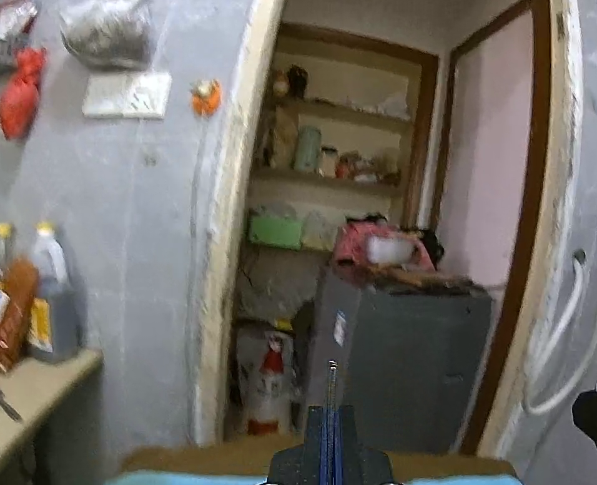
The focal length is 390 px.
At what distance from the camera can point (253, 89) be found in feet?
2.257

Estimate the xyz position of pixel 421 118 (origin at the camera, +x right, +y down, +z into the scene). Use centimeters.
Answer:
(63.8, -68.9, 192.8)

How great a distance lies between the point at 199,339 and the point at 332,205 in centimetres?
146.4

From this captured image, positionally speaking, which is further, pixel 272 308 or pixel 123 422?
pixel 272 308

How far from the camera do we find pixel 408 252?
141.1cm

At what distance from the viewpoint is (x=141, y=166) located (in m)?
0.670

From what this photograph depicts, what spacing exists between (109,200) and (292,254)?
1.387 meters

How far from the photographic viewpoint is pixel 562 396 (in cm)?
66.8

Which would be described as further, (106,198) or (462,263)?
(462,263)

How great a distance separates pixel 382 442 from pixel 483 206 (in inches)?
38.11

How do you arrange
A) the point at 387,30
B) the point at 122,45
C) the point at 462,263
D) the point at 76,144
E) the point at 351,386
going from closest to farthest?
the point at 122,45
the point at 76,144
the point at 351,386
the point at 462,263
the point at 387,30

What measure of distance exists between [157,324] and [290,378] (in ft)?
3.632

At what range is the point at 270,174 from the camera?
1985 mm

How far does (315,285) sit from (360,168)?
67.4 centimetres

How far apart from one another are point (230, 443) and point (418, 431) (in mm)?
969

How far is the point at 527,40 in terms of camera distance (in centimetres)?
110.3

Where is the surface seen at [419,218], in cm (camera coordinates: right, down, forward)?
(62.6, -13.7, 193.5)

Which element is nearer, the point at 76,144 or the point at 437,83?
the point at 76,144

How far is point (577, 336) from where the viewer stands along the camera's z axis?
72.5cm

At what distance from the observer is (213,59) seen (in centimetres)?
66.6

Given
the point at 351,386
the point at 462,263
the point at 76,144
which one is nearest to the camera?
the point at 76,144

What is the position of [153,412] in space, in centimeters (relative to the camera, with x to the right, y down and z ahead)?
(-31.1, 34.1, 70.4)

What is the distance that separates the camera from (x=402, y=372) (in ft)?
3.691
